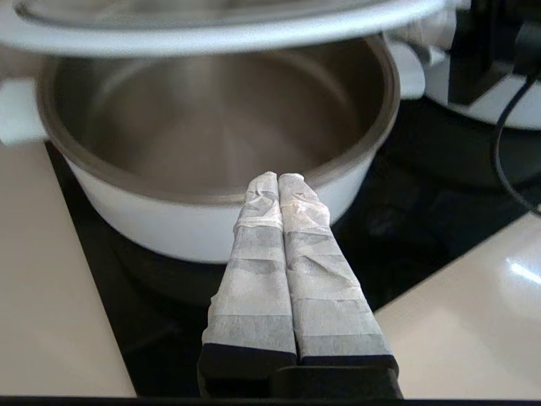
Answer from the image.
[request] Camera distance of the spot at pixel <504, 387>? Give it in metres.
[reply] 0.31 metres
[request] Camera distance of the spot at pixel <334, 115>? Give it in metres.
[reply] 0.43 metres
[request] Camera distance of the spot at pixel <506, 389>? Give it in metres.
[reply] 0.31 metres
[request] Camera distance of the spot at pixel <217, 100>? Give it in metres.
[reply] 0.46 metres
